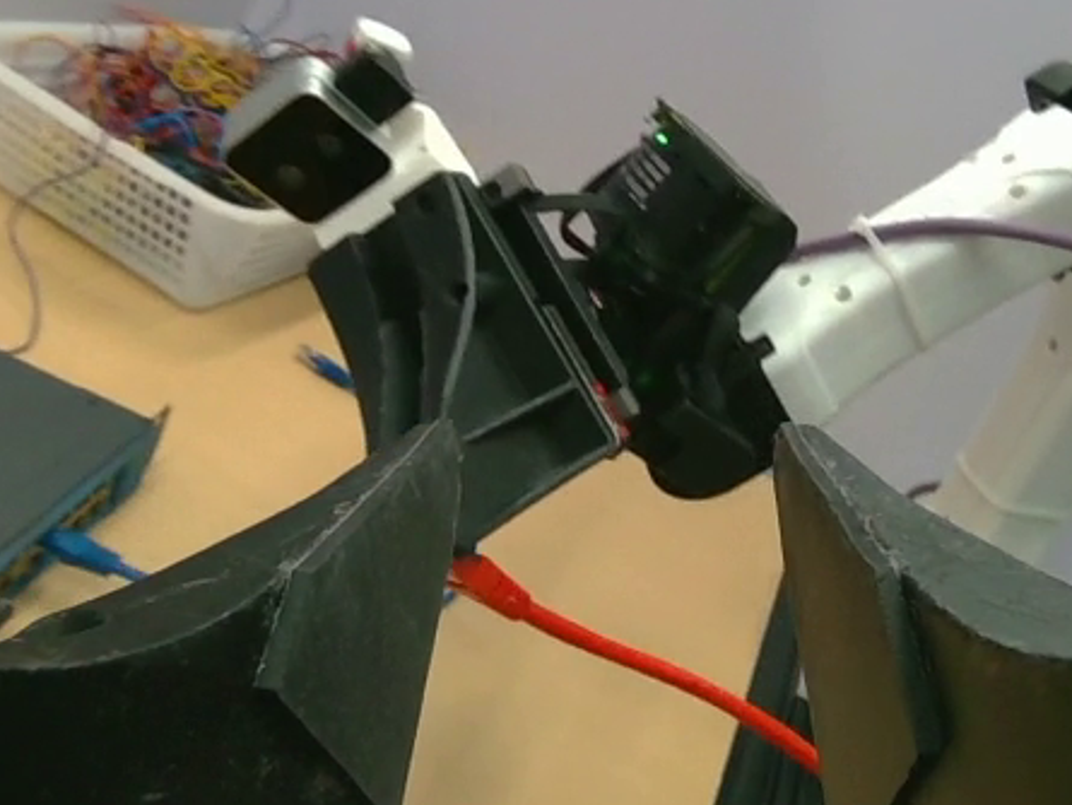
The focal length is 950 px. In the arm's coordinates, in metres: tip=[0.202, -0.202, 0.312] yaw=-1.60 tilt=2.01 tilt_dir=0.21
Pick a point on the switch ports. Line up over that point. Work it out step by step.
Switch ports: pixel (49, 548)
Going straight down, the gripper lands: below the image
Offset right in the image: about -0.159 m
Offset up in the image: about 0.213 m
Image right, in the arm's axes = (cos(yaw), sin(yaw)) = (cos(-1.60), sin(-1.60)) = (-0.029, -1.000)
Image up, in the arm's axes = (-sin(yaw), cos(yaw)) = (1.000, -0.029)
Move = offset right * image right + offset up * image up = -0.159 * (-0.029, -1.000) + 0.213 * (1.000, -0.029) = (0.218, 0.153) m
Target = tip + move = (0.202, -0.202) + (0.218, 0.153) = (0.420, -0.049) m
Distance to move = sqrt(0.218^2 + 0.153^2) = 0.266 m
Lined up to begin with (within 0.02 m)? 0.266 >= 0.02, so no
